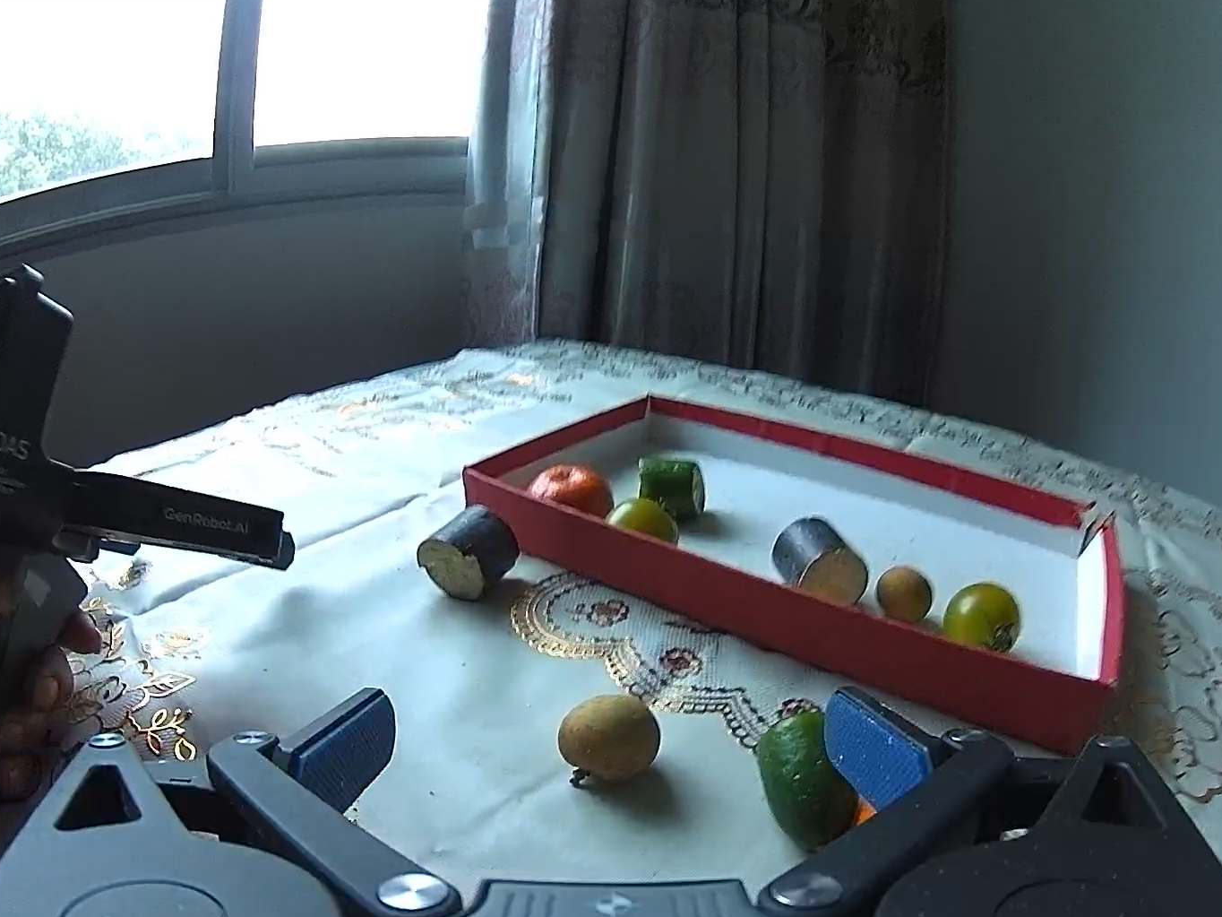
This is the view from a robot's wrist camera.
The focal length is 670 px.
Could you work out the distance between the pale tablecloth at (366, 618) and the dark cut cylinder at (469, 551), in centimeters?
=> approximately 5.4 cm
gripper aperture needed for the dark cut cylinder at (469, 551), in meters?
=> approximately 0.041 m
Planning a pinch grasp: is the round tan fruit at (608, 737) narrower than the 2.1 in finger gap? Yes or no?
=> yes
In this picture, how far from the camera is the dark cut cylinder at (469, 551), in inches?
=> approximately 11.0 in
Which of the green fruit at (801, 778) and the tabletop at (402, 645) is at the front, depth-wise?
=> the green fruit
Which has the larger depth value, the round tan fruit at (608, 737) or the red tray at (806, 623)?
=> the red tray
